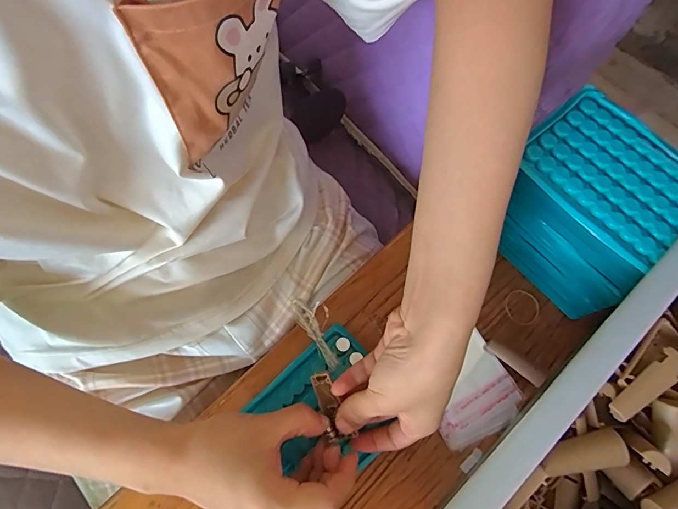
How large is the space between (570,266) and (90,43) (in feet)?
1.097

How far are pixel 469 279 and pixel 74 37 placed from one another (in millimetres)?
223

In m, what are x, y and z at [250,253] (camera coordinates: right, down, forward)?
(-0.078, -0.001, 0.361)

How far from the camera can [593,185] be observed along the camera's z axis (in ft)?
0.945

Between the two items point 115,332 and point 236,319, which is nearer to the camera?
point 115,332

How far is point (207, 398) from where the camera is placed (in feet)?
1.278

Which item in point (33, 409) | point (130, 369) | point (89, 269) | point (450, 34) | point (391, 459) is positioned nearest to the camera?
point (450, 34)

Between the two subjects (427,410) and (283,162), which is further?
(283,162)

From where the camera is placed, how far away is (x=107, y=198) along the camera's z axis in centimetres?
26.2

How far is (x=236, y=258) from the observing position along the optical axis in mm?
354

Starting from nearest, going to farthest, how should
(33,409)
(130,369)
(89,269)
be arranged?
(33,409)
(89,269)
(130,369)

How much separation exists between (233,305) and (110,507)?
0.180m

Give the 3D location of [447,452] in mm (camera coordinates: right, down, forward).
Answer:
(85, 156, 331)

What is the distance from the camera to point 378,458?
32.9cm

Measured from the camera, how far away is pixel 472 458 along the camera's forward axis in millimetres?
328

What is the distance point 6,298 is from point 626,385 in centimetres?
45.7

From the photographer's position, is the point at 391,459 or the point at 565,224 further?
the point at 391,459

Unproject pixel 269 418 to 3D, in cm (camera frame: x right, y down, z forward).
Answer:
(-4.6, 10.8, 27.2)

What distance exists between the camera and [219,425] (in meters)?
0.265

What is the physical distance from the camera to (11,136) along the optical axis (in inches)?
7.64

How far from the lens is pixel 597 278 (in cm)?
30.6

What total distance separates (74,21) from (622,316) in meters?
0.315

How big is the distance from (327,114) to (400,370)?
1.339ft
